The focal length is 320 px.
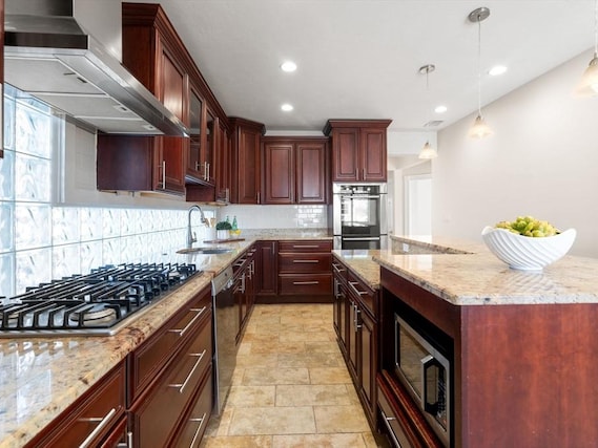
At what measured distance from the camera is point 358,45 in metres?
2.51

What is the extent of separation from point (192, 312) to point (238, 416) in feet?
2.99

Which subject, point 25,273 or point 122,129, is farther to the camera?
point 122,129

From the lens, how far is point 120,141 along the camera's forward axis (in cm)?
187

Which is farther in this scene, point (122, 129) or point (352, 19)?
point (352, 19)

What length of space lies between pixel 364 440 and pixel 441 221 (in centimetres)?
416

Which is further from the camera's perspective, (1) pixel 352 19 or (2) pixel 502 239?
(1) pixel 352 19

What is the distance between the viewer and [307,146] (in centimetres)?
475

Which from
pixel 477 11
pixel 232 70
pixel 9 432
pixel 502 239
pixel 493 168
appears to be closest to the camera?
pixel 9 432

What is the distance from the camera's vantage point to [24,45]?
877 mm

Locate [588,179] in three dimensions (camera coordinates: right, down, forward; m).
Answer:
(2.46, -0.38, 2.75)

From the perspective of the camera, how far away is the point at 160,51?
2.00 meters

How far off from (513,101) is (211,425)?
164 inches

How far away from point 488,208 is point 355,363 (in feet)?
9.86

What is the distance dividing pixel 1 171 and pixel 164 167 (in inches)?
34.5

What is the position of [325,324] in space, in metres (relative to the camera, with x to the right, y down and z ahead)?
(0.29, 1.11, 3.52)

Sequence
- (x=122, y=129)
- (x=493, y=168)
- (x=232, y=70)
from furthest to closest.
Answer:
(x=493, y=168)
(x=232, y=70)
(x=122, y=129)

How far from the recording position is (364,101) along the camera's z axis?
3.72m

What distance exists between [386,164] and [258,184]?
184 centimetres

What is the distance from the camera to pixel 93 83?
1.11 m

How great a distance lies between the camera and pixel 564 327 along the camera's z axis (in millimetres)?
911

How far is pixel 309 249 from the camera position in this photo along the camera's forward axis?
4.33 meters

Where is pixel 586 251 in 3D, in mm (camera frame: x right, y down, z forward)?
(2475, 235, 2772)
